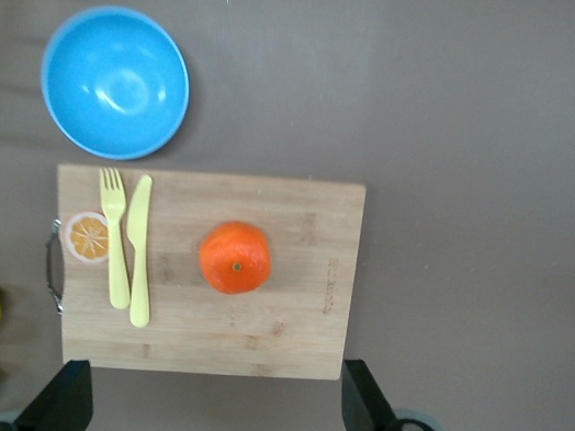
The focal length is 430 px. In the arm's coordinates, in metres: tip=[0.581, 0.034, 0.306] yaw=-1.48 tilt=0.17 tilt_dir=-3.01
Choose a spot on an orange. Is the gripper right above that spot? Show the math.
Orange: at (235, 253)
Spot straight below the gripper: (233, 195)
Gap right in the picture ≈ 0.002 m
Gap up in the picture ≈ -0.044 m
Picture right, in the arm's axes = (cos(yaw), sin(yaw)) = (cos(-1.48), sin(-1.48)) = (0.091, -0.996)
Picture up, in the arm's axes = (-sin(yaw), cos(yaw)) = (0.996, 0.091)
Move = gap right × picture right + gap up × picture up = 0.002 × (0.091, -0.996) + (-0.044) × (0.996, 0.091) = (-0.044, -0.006) m
Target = tip + move = (0.581, 0.034) + (-0.044, -0.006) = (0.537, 0.028) m
Distance to move = √((-0.044)² + (-0.006)²) = 0.044 m
Lined up (within 0.02 m)? 0.044 ≥ 0.02, so no
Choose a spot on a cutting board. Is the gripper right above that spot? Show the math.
Cutting board: at (281, 329)
Spot straight below the gripper: (233, 195)
Gap right in the picture ≈ 0.052 m
Gap up in the picture ≈ -0.158 m
Picture right, in the arm's axes = (cos(yaw), sin(yaw)) = (cos(-1.48), sin(-1.48)) = (0.091, -0.996)
Picture up, in the arm's axes = (-sin(yaw), cos(yaw)) = (0.996, 0.091)
Move = gap right × picture right + gap up × picture up = 0.052 × (0.091, -0.996) + (-0.158) × (0.996, 0.091) = (-0.153, -0.066) m
Target = tip + move = (0.581, 0.034) + (-0.153, -0.066) = (0.428, -0.032) m
Distance to move = √((-0.153)² + (-0.066)²) = 0.167 m
Lined up (within 0.02 m)? 0.167 ≥ 0.02, so no
